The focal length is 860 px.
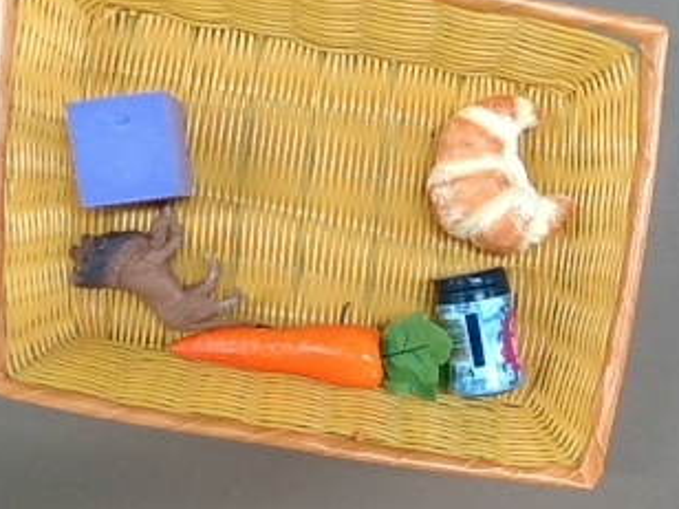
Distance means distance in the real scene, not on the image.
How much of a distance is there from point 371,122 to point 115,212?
0.574 ft

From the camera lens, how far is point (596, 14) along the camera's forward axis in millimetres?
503

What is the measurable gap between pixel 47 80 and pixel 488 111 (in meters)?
0.269

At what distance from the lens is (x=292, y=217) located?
1.866 feet

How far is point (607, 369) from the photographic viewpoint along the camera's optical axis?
0.514 metres

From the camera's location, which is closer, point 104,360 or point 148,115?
point 148,115

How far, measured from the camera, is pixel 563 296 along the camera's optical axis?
1.846 feet

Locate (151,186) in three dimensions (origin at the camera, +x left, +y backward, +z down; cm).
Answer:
(11.1, -51.6, -3.9)

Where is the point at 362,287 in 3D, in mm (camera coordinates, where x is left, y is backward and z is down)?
(-16, -569, 23)

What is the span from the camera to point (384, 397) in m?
0.559

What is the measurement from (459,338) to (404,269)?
0.062m

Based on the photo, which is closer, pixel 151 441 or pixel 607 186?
pixel 607 186

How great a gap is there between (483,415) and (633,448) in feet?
0.354

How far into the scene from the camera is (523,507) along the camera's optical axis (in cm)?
56.9

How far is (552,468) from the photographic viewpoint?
20.66 inches

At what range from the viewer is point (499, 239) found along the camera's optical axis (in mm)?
538

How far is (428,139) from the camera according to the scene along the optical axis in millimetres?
564

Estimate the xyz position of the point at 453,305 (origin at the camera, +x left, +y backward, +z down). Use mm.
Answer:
(-72, -538, 33)

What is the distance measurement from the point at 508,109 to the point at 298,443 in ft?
0.808

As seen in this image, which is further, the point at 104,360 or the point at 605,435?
the point at 104,360

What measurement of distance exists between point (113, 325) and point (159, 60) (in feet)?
0.571
